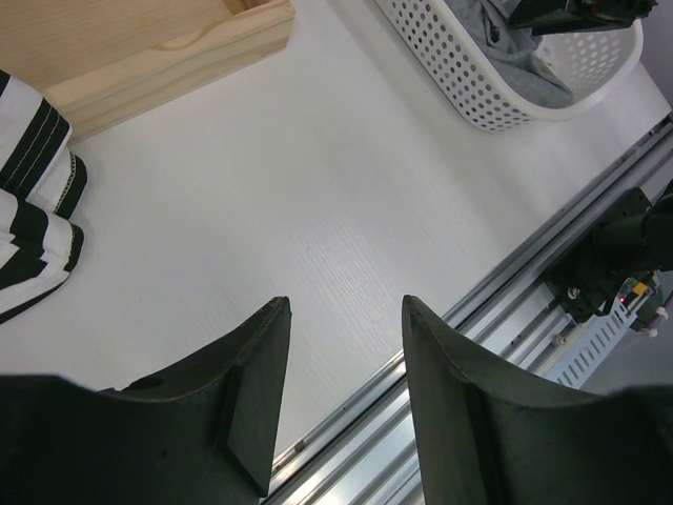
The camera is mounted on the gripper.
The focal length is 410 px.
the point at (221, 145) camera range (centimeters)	36.3
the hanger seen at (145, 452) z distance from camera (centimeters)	No hanger visible.
